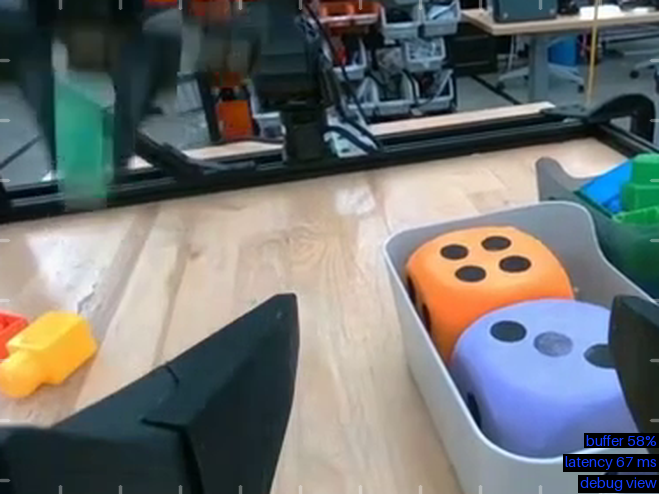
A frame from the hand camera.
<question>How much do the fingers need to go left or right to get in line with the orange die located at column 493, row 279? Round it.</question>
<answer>Right 4 cm.</answer>
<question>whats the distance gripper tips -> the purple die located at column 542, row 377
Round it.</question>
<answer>14 cm.</answer>
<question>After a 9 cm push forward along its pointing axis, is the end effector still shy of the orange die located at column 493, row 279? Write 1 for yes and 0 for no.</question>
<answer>1</answer>
